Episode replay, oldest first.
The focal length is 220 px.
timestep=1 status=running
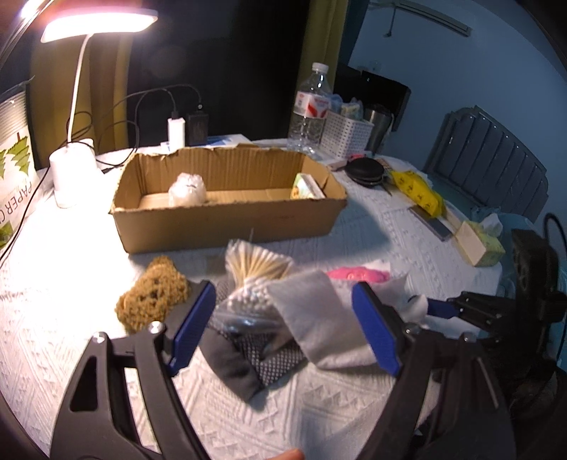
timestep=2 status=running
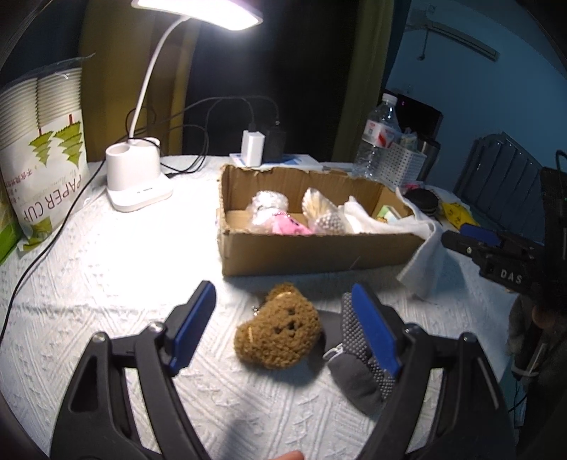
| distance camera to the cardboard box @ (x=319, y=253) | 8.1 in. |
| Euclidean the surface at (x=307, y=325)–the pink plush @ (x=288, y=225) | 3.9 in. |
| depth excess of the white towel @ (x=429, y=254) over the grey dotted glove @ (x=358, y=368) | 3.0 in. |
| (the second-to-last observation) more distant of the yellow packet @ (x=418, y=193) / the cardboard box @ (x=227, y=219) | The yellow packet. |
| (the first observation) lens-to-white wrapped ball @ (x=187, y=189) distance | 9.2 in. |
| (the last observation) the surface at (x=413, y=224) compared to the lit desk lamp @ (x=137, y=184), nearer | The surface at (x=413, y=224). |
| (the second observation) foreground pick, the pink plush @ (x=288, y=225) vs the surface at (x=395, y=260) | The pink plush @ (x=288, y=225). |
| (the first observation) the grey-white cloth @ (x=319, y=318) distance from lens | 6.0 in. |
